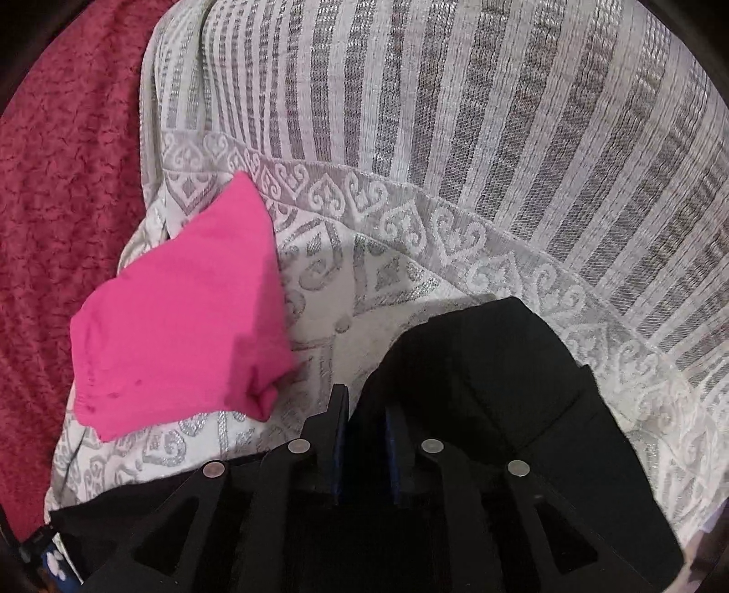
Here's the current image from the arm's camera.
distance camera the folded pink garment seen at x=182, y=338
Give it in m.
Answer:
Roughly 0.168 m
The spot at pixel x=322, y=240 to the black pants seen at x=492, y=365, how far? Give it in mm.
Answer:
Roughly 128 mm
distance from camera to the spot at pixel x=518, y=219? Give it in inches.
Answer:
Roughly 4.1 in
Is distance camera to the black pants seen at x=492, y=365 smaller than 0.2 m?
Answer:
Yes
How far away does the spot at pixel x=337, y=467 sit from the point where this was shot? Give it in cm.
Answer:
Roughly 7.1 cm
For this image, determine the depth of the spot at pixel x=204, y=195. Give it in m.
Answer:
Roughly 0.217 m
